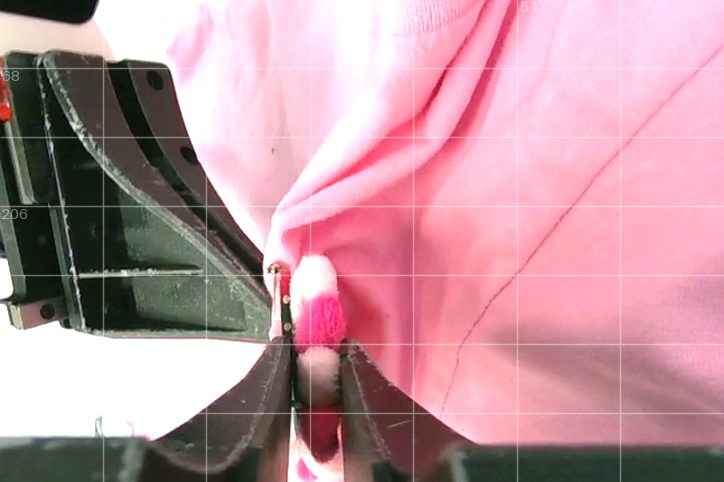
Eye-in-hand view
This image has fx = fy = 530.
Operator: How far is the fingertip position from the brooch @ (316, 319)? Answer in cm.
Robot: approximately 1.7 centimeters
